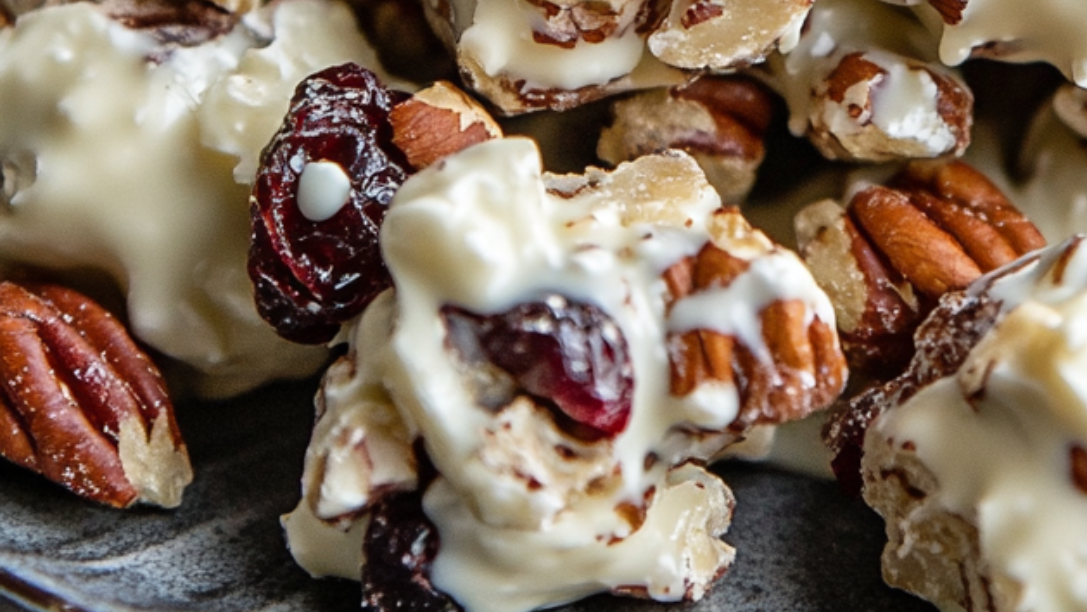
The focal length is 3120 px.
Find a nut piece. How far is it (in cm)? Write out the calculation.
Pixel: (908, 251)
Edges: (830, 303), (1001, 191)
Apparent size = sqrt((1001 - 830)**2 + (303 - 191)**2) = 204 px
Actual size ~ 1.2 cm
Depth = focal length * actual size / apparent size = 3120 * 1.2 / 204 = 18.4 cm
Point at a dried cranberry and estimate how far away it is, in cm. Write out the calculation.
Pixel: (341, 239)
Edges: (298, 341), (351, 66)
Apparent size = sqrt((351 - 298)**2 + (341 - 66)**2) = 280 px
Actual size ~ 1.6 cm
Depth = focal length * actual size / apparent size = 3120 * 1.6 / 280 = 17.8 cm
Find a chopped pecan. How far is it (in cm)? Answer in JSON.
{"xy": [695, 128], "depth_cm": 18.2}
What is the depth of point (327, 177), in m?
0.173
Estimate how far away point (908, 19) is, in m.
0.185
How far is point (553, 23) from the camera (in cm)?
17.4
